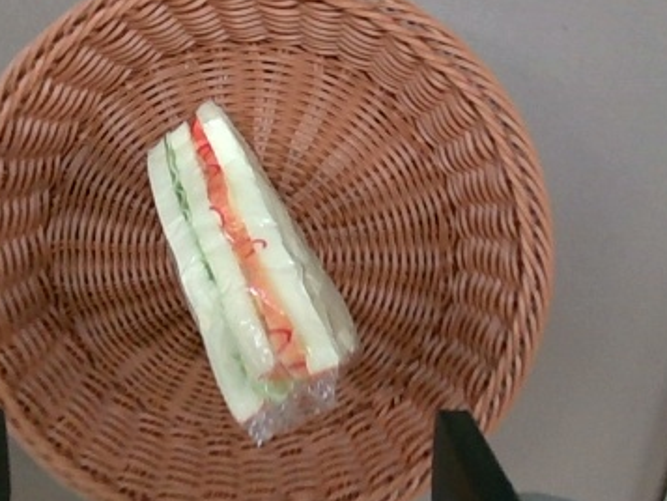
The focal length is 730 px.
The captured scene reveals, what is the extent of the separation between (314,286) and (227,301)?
0.037 metres

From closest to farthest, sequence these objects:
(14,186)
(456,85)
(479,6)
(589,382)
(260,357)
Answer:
1. (260,357)
2. (456,85)
3. (14,186)
4. (479,6)
5. (589,382)

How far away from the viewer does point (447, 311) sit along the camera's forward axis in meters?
0.403

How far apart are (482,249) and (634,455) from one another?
0.171 m

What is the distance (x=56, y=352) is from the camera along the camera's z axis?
1.269ft

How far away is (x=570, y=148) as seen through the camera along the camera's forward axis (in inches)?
15.80

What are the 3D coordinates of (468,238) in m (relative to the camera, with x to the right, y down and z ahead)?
(0.070, -0.007, 0.388)

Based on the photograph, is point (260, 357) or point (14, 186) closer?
point (260, 357)

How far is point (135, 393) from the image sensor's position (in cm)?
40.5

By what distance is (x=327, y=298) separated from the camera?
0.318 meters

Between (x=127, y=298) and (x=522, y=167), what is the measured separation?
0.215 metres

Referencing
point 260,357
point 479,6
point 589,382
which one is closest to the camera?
point 260,357

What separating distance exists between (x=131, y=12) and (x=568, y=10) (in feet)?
0.744

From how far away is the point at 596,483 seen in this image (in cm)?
45.2

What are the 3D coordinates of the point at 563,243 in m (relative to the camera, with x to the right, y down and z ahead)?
(0.127, -0.004, 0.414)

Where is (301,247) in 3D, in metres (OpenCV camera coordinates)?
(-0.014, -0.002, 0.320)

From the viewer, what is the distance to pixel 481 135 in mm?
346

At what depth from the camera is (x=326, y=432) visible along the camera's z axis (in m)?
0.413

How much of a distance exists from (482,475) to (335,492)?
281 millimetres

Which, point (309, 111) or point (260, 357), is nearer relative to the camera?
point (260, 357)

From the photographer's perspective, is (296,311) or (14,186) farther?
(14,186)

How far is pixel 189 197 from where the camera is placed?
0.332 metres

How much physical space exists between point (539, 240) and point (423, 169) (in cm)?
7.2
